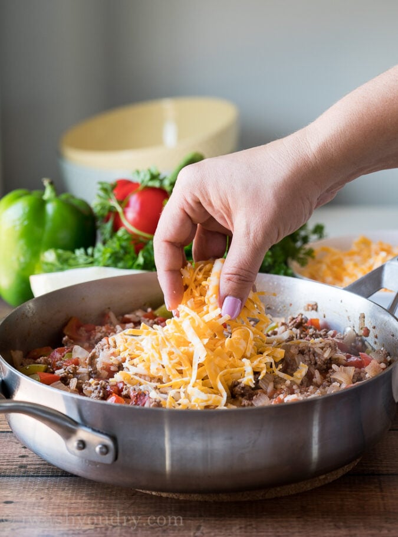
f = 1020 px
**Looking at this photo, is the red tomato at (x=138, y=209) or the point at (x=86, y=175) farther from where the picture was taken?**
point at (x=86, y=175)

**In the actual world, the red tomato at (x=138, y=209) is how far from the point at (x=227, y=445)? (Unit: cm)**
39

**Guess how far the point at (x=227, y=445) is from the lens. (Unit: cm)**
55

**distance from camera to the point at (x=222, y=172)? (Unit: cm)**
62

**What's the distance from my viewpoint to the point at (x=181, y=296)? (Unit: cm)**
66

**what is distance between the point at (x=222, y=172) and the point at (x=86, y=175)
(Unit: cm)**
64

